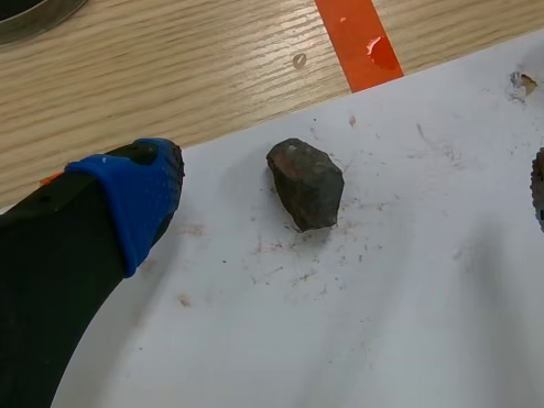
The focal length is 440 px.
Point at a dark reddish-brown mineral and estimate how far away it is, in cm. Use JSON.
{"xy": [309, 183], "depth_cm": 11.8}
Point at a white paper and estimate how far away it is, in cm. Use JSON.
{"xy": [434, 304], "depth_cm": 13.8}
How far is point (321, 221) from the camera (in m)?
0.12
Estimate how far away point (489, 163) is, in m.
0.15
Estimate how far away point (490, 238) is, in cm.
14.5
